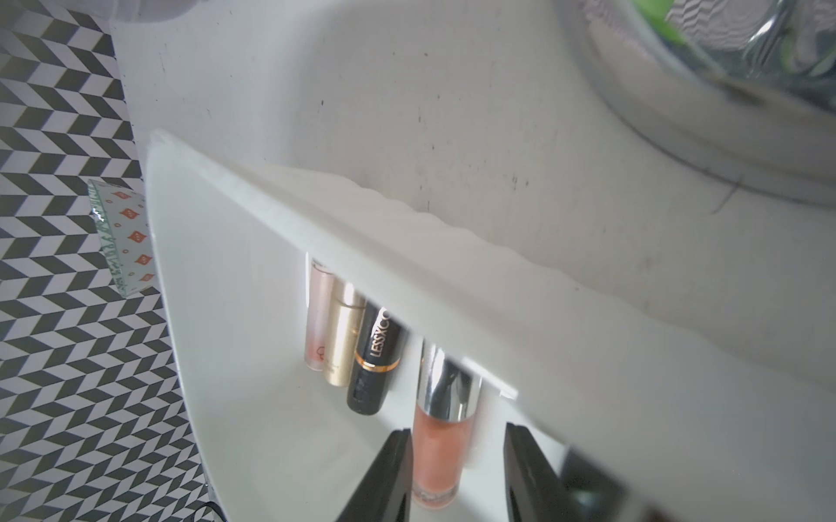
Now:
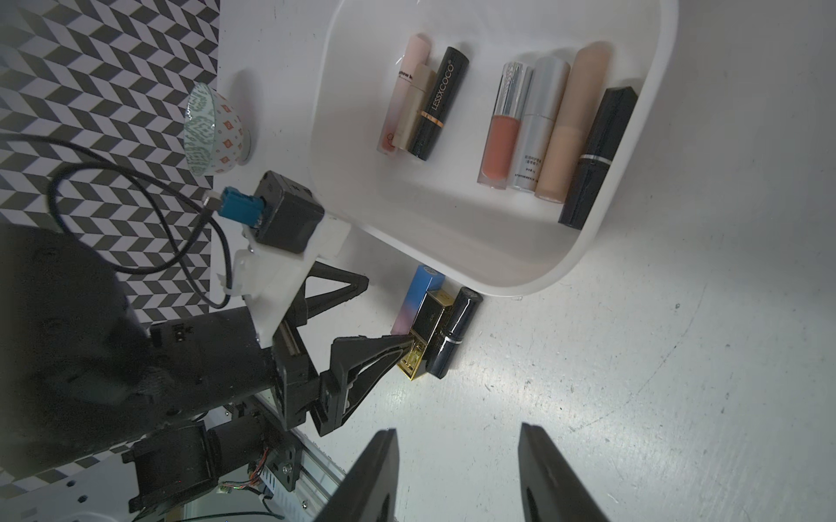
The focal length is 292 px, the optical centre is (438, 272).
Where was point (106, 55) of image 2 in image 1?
out of view
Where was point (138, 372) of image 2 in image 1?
moved
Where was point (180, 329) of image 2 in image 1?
moved
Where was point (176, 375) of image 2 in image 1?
moved
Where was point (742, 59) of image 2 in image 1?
out of view
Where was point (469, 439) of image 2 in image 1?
out of view
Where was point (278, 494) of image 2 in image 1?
out of view
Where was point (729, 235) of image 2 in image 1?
out of view
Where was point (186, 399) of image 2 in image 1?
moved
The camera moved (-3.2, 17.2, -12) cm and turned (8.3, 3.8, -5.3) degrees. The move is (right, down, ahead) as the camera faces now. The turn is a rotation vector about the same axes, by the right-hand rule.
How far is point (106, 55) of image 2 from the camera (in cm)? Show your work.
Match in image 1: out of view, so can't triangulate
Depth ~ 43.7 cm
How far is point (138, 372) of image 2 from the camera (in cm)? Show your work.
Match in image 1: it moved, so can't triangulate
Depth ~ 16.0 cm
